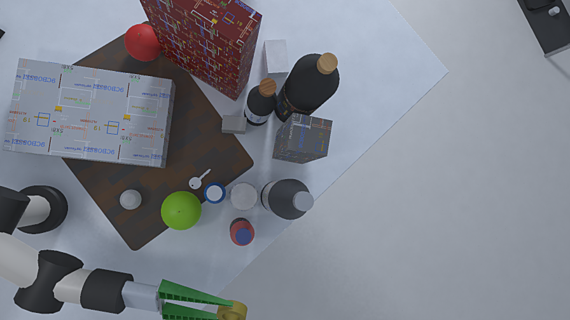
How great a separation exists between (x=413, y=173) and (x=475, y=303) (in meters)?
0.64

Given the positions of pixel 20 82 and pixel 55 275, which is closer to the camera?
pixel 55 275

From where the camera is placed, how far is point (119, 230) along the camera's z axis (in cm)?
76.7

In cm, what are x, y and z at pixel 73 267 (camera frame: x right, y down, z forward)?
(-36.4, 18.5, 60.5)

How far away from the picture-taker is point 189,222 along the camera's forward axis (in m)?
0.73

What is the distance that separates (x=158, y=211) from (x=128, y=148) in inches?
6.04

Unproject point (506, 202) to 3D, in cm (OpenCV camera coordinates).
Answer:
(101.9, 19.8, 162.0)

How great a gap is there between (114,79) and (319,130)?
448 millimetres

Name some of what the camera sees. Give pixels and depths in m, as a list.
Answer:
- bottle (261, 102): 0.665 m
- block (275, 58): 0.816 m

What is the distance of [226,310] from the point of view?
60.1cm

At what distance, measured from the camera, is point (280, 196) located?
61.5cm

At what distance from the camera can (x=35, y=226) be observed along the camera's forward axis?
710 millimetres

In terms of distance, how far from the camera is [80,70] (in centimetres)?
72.8

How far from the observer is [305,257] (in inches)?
56.91

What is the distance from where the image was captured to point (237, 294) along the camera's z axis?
1389mm

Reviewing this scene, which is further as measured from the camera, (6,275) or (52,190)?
(52,190)

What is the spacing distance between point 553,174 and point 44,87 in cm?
202.4

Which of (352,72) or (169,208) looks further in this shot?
(352,72)
